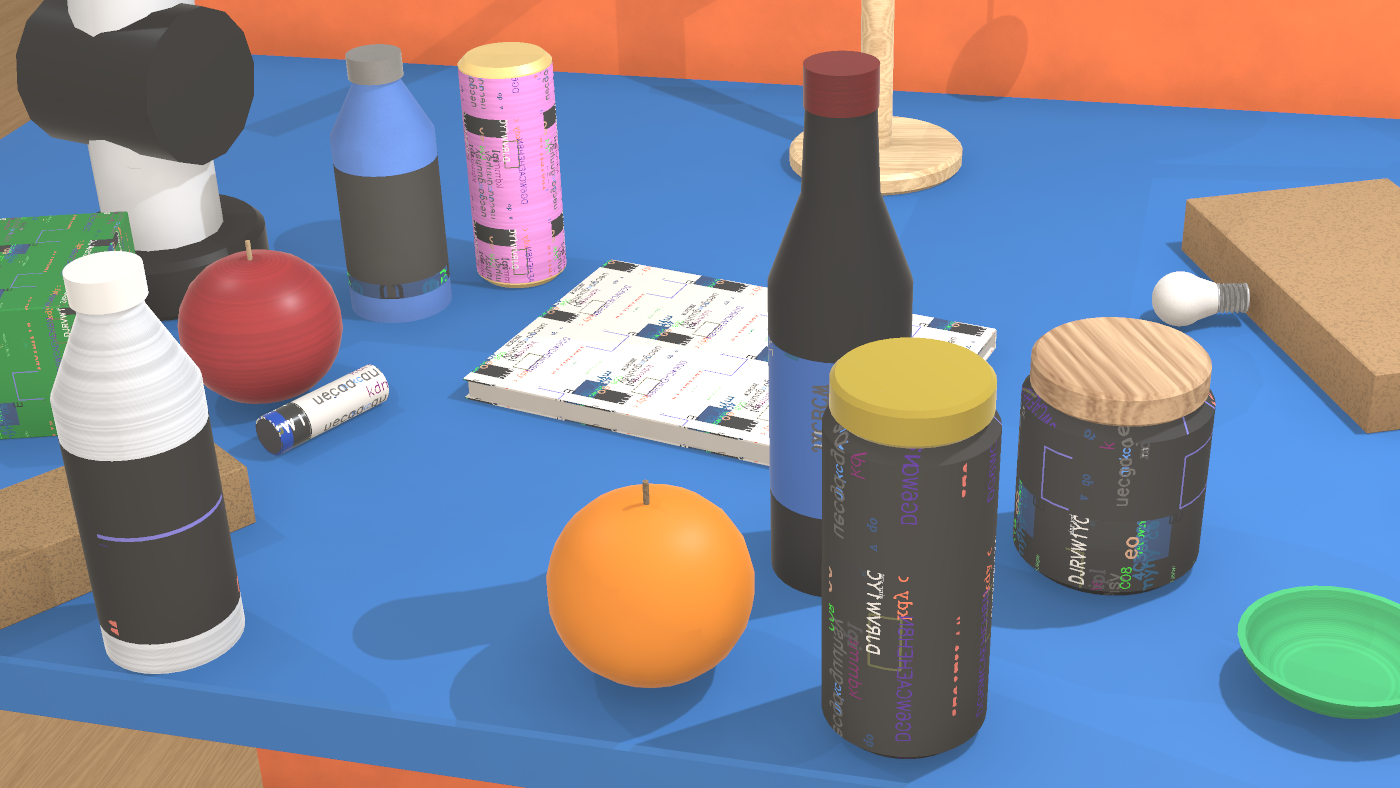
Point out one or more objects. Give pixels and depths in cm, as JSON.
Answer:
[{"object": "battery", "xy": [322, 409], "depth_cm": 94.7}, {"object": "box", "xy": [1316, 282], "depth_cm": 100.1}]

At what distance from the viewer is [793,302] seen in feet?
2.49

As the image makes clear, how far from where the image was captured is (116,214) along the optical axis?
3.378 ft

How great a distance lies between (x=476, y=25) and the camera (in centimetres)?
143.7

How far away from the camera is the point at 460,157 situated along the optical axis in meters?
1.29

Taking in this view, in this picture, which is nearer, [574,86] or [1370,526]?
[1370,526]

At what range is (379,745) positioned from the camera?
767 mm

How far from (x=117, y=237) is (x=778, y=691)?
0.47m

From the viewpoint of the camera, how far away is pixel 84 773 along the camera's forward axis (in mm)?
1922

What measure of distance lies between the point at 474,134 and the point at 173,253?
0.609 ft

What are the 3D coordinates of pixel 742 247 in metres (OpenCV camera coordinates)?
(0.026, -0.089, 1.144)

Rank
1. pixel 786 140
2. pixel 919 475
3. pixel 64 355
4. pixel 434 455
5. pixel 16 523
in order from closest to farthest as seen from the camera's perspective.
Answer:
pixel 919 475 → pixel 64 355 → pixel 16 523 → pixel 434 455 → pixel 786 140

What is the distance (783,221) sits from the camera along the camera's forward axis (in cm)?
117.6

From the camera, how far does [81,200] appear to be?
124.1 cm

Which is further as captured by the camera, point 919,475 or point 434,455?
point 434,455

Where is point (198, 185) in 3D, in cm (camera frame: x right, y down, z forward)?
(-28.6, -11.9, 107.8)

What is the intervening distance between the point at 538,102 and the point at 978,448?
470 mm

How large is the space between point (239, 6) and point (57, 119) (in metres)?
0.46
